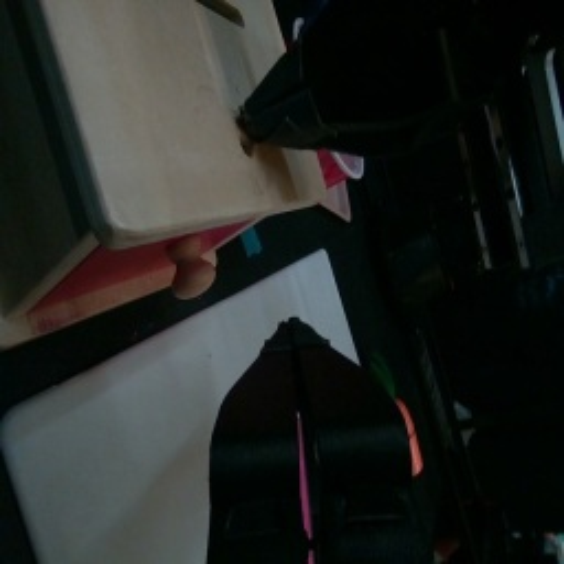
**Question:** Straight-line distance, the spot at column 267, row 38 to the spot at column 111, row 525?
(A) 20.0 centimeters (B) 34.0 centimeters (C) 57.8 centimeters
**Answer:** A

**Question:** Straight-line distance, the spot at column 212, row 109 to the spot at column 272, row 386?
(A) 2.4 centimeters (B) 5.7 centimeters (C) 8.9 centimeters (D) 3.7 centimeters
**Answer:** C

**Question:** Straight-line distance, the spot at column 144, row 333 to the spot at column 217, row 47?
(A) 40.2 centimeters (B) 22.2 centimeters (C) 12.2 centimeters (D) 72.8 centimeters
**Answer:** C

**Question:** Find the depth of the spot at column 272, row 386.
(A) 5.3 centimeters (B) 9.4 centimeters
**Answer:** B

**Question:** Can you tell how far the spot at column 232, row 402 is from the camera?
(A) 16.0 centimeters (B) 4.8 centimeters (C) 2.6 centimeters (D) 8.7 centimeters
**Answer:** D

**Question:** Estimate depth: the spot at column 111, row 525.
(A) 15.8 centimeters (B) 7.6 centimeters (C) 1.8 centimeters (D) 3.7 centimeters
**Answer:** A

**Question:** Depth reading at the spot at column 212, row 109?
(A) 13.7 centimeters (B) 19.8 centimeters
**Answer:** A

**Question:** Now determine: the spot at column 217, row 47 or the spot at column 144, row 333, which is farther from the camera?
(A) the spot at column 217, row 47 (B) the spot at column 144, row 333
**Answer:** B

